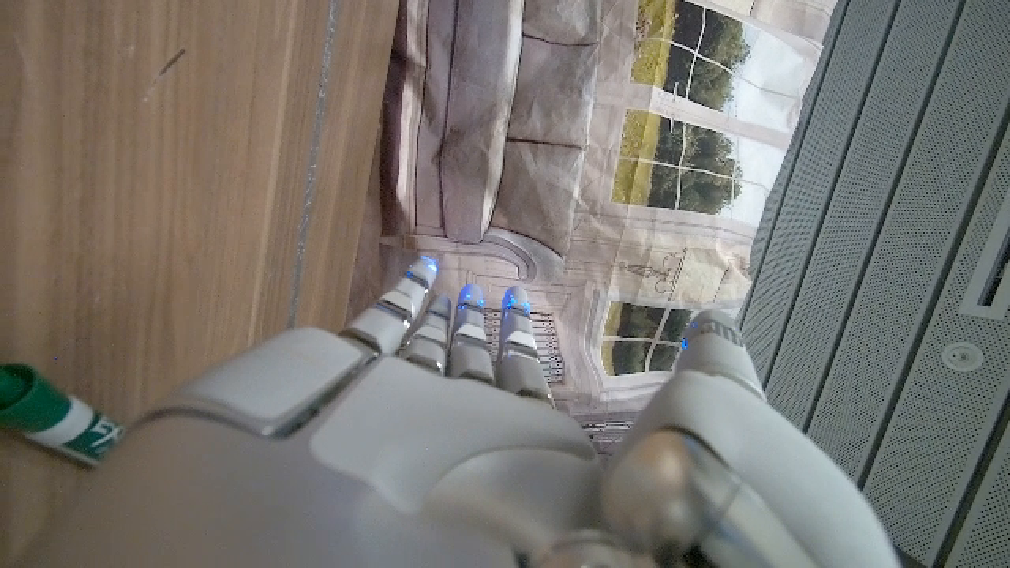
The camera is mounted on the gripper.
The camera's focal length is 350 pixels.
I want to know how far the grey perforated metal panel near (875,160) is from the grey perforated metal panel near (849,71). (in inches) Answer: Approx. 14.7 inches
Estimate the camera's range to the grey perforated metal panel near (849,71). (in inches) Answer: Approx. 52.5 inches
